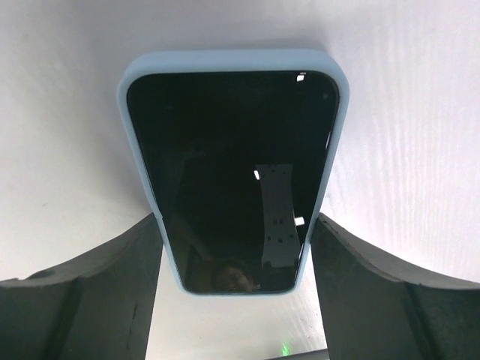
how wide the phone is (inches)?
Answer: About 2.9 inches.
